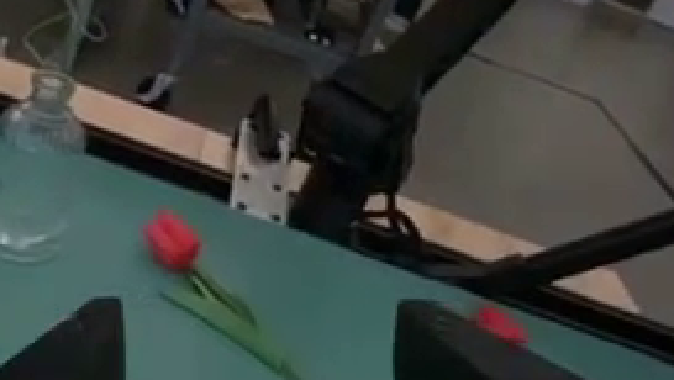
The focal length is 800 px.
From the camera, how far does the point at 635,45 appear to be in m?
5.92

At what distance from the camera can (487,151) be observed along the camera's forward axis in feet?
11.57

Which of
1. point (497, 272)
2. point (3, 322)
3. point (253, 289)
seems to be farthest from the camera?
point (497, 272)

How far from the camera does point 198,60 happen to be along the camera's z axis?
3164 millimetres

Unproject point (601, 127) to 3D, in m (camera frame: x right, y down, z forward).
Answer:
(1.334, -0.324, 4.428)

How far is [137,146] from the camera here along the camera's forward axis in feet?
2.30

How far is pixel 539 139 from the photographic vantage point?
3.92 metres

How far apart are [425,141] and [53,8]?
5.327ft

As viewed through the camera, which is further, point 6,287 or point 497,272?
point 497,272

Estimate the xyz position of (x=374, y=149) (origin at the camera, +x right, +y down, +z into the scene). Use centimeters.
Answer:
(2.6, -3.1, 63.5)

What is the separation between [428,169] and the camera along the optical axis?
314.5 cm

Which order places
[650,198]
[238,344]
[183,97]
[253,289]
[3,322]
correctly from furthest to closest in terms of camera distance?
1. [650,198]
2. [183,97]
3. [253,289]
4. [238,344]
5. [3,322]

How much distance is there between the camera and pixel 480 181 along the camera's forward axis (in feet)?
10.62

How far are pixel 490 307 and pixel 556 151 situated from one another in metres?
3.26

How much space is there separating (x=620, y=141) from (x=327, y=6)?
6.085 feet

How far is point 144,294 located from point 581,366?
1.213ft

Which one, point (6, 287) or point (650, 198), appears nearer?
point (6, 287)

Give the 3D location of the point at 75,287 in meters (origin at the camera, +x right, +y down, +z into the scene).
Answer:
(-0.180, 0.067, 0.528)

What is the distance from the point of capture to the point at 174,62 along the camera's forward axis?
2882 mm

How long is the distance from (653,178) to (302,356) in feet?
12.35

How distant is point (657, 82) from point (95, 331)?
592.3 centimetres

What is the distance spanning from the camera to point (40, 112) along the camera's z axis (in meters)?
0.50
